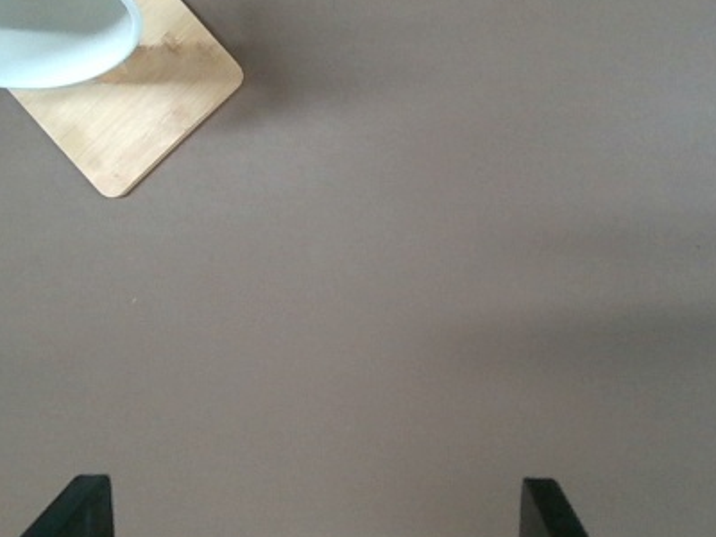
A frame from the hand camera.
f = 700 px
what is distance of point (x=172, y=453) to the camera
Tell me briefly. Somewhere near 62.3 centimetres.
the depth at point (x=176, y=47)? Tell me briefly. Point (x=176, y=47) sits about 56.8 centimetres away.
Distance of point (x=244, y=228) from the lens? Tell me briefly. 59.4 centimetres from the camera.
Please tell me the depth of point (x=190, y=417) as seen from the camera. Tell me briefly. Its depth is about 61.8 centimetres.
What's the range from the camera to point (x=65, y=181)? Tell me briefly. 59.8 centimetres.
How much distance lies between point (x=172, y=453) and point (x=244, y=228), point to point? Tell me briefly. Roughly 21.4 centimetres.
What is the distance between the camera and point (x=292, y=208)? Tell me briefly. Looks like 58.9 centimetres.
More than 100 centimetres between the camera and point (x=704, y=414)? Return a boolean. False
